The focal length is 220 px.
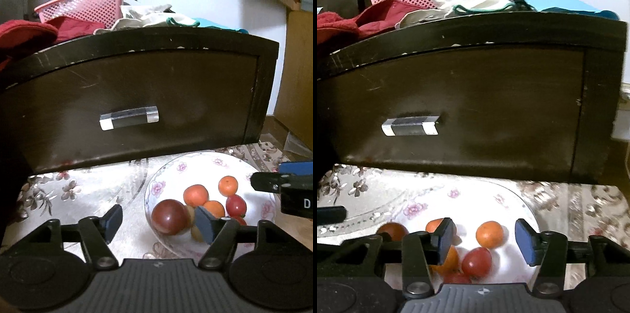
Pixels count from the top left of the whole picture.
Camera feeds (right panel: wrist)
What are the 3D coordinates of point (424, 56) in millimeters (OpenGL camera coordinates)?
(-60, 121, -242)

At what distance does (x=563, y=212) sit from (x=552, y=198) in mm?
25

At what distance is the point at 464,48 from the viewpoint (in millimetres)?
227

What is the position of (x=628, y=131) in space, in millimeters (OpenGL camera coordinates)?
(507, 91, -591)

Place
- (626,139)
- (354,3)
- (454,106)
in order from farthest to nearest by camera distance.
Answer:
(626,139) → (354,3) → (454,106)

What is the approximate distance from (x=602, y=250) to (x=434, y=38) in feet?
0.82

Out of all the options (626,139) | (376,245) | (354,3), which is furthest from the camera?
(626,139)

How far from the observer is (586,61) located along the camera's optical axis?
197 mm

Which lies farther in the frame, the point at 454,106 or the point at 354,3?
the point at 354,3

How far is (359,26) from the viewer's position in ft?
1.25

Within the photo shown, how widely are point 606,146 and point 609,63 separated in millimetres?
108

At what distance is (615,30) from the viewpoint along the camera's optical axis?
0.16 meters

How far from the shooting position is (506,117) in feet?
0.88

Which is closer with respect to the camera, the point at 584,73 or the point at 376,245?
the point at 376,245

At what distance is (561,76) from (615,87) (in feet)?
0.21

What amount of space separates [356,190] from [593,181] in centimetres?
38.9

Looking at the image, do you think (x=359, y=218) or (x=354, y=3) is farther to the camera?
(x=354, y=3)

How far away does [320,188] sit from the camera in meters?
0.37

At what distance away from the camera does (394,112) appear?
30.5 cm

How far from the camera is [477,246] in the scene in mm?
232

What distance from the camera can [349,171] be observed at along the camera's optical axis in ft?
1.28

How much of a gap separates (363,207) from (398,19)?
1.161ft

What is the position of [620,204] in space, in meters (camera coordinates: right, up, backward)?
(0.195, -0.062, -0.241)
